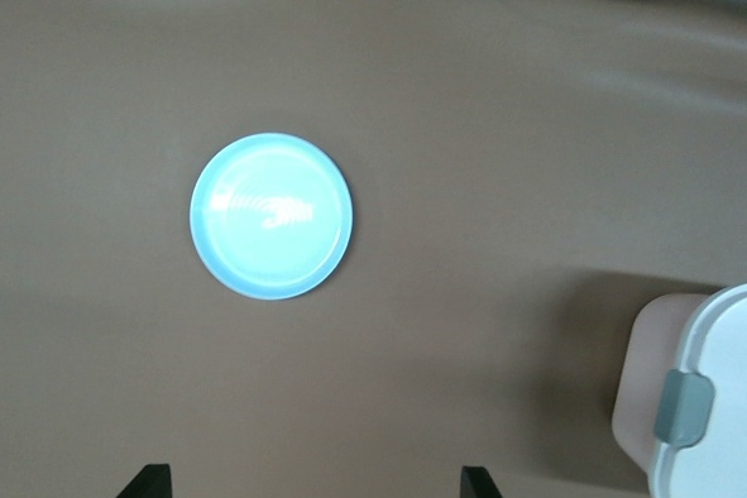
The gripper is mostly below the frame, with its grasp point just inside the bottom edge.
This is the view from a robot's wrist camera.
[INFO] Vertical direction from the gripper's centerline to the blue plate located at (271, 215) in wrist view: Up
[INFO] the blue plate offset from gripper (L/R): Left: 8 centimetres
